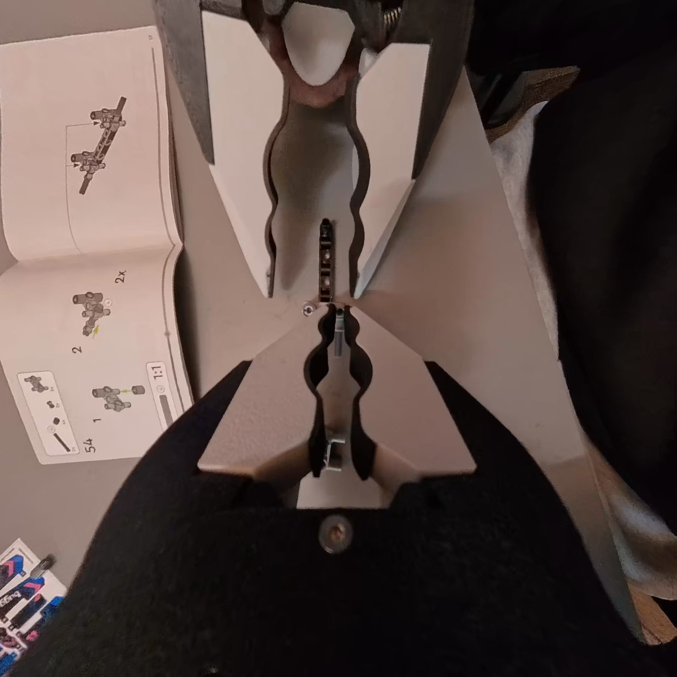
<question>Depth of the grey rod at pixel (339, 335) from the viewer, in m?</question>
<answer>0.129</answer>
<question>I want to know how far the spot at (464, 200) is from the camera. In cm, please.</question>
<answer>17.4</answer>
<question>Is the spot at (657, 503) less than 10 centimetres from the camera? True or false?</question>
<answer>False</answer>
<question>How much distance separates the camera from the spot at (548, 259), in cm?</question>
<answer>22.1</answer>
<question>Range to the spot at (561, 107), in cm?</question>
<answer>21.0</answer>
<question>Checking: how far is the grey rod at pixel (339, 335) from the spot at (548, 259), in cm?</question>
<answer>19.7</answer>
